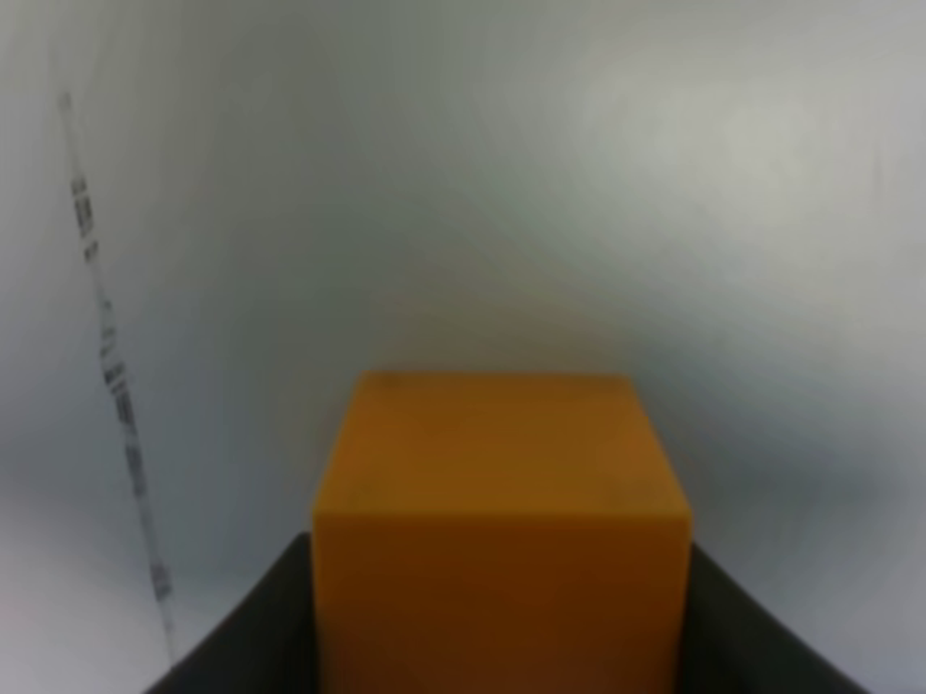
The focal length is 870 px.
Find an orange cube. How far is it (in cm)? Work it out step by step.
Pixel: (499, 534)
Endpoints: (313, 532), (690, 532)
Size in the image = 690 - 313 = 377 px
Physical size ≈ 4.1 cm
Distance from the camera = focal length · physical size / size in the image = 870 · 4.1 / 377 = 9.5 cm
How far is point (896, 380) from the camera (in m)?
0.13
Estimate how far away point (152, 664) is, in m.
0.15
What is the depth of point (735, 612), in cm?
9.7
